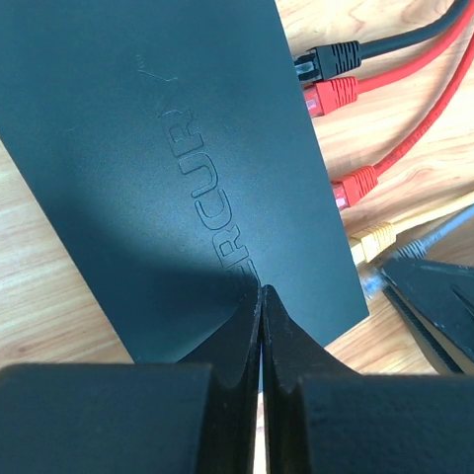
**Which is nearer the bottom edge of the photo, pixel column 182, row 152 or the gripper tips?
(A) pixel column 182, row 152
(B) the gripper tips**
B

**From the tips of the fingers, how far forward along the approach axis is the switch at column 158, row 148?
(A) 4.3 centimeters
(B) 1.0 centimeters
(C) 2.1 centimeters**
C

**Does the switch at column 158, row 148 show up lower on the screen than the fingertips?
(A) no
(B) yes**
A

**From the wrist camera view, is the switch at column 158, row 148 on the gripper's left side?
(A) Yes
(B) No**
A

